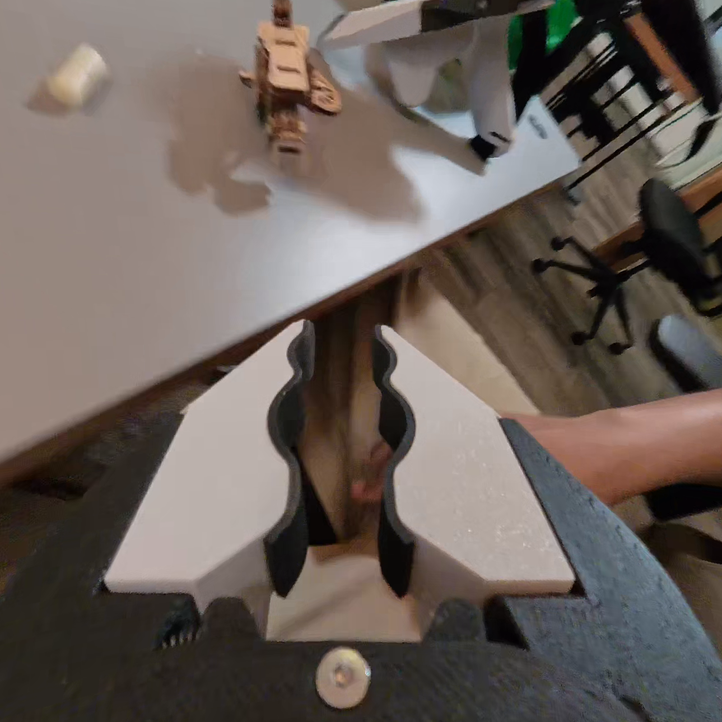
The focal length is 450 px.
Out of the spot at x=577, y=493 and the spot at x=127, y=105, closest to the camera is the spot at x=577, y=493.
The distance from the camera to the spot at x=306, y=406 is 234 mm.
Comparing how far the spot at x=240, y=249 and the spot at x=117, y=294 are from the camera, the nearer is the spot at x=117, y=294.
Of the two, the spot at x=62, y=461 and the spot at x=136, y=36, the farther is the spot at x=136, y=36.
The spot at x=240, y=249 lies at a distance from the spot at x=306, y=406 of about 88 mm.
